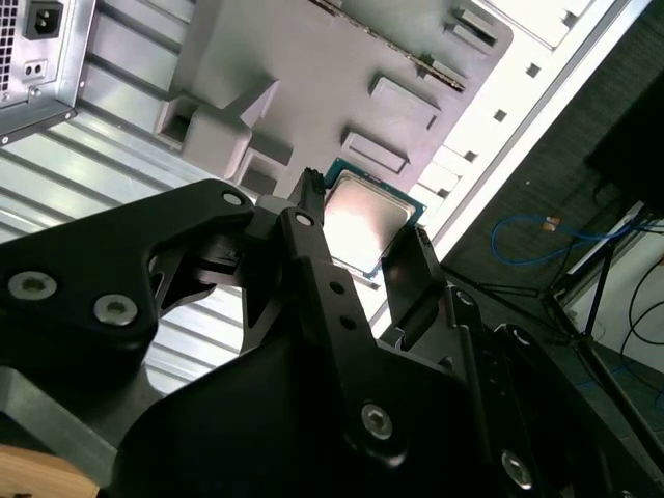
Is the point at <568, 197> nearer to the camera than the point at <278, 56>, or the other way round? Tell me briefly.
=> The point at <278, 56> is nearer the lens.
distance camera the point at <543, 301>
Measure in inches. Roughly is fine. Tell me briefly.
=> It's roughly 51 inches from the lens.
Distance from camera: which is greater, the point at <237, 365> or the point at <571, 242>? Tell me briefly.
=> That's the point at <571, 242>.
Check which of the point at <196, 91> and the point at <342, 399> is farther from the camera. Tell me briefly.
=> The point at <196, 91> sits farther back.
